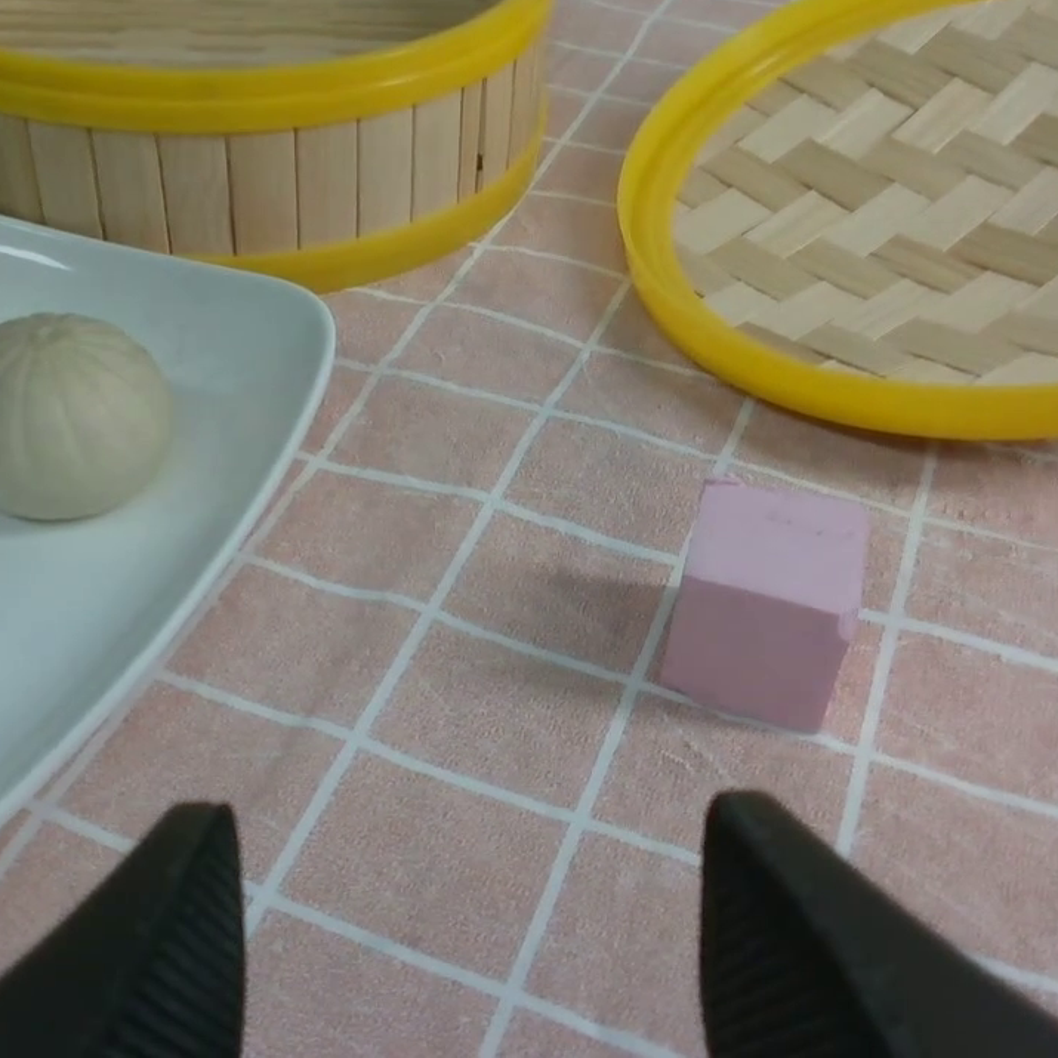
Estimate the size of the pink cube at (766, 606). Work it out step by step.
Actual size ≈ 4.8 cm
Edges: (742, 715), (793, 493)
Size in pixels = √((793 - 742)² + (715 - 493)²) = 228 px
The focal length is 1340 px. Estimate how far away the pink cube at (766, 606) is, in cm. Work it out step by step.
Depth = focal length · actual size / size in pixels = 1340 · 4.8 / 228 = 28.2 cm
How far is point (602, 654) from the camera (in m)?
0.30
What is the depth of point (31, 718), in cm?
27.6
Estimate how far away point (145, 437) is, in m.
0.31
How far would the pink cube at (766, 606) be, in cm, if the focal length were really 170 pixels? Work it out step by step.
Depth = focal length · actual size / size in pixels = 170 · 4.8 / 228 = 3.6 cm
